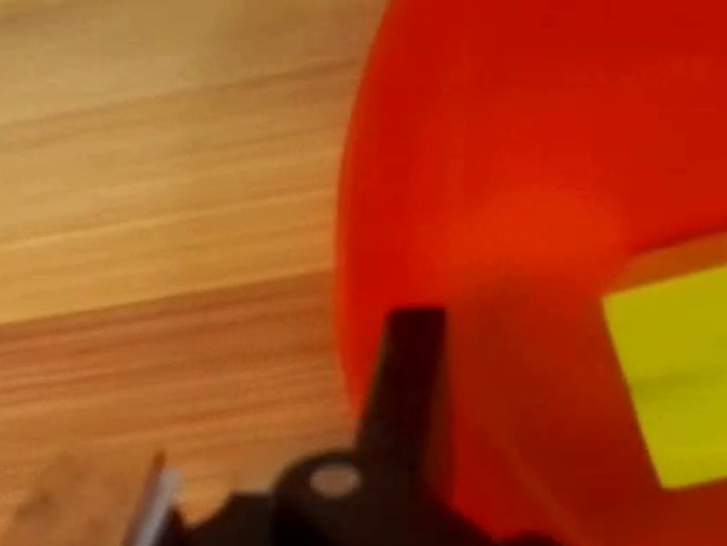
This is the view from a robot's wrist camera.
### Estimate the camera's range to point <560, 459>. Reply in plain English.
It's about 20.3 centimetres away.

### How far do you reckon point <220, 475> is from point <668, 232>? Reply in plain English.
The distance is about 8.5 centimetres.

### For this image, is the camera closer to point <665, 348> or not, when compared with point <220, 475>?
Yes

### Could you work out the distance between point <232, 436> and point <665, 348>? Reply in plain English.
Approximately 8.7 centimetres.

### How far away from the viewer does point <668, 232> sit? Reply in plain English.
Estimated at 18.6 centimetres.

